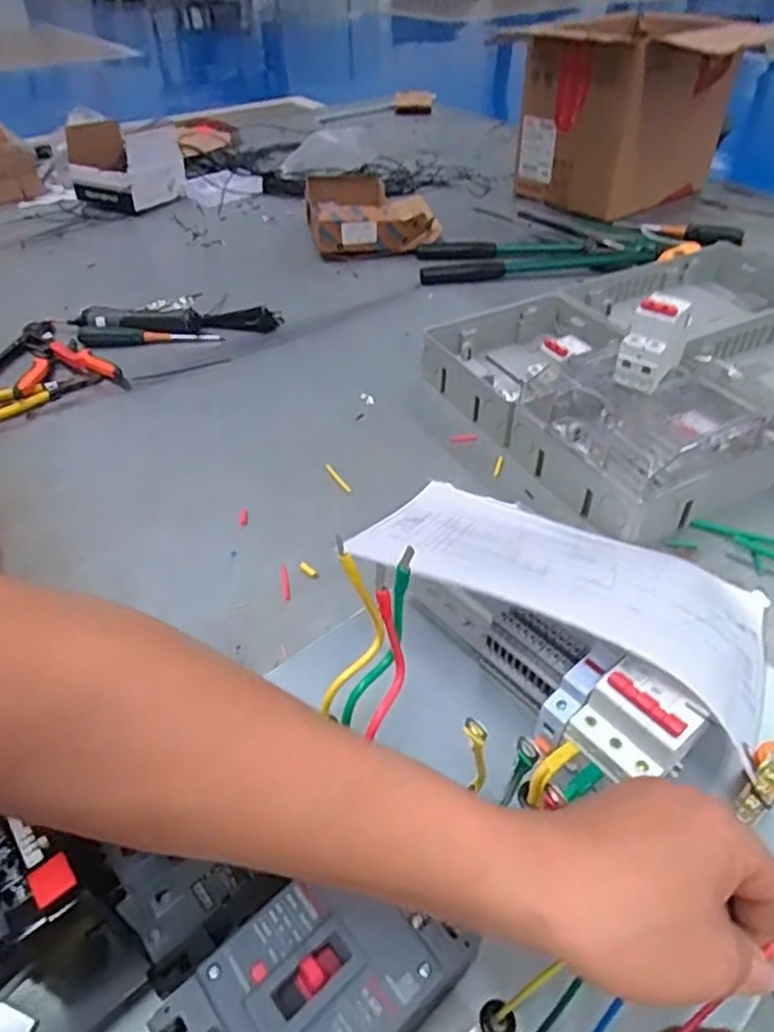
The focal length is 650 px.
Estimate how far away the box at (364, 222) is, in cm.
111.9
